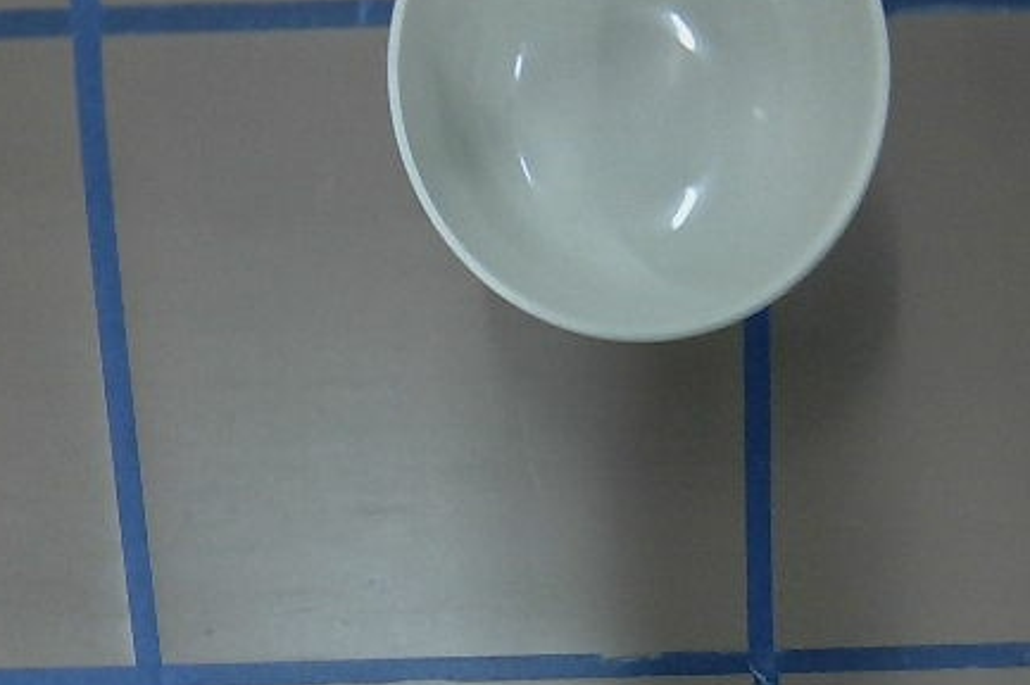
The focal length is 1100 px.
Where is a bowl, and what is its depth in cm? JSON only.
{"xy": [638, 112], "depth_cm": 39.8}
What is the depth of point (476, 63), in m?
0.374
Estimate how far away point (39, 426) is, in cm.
41.6
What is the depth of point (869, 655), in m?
0.432
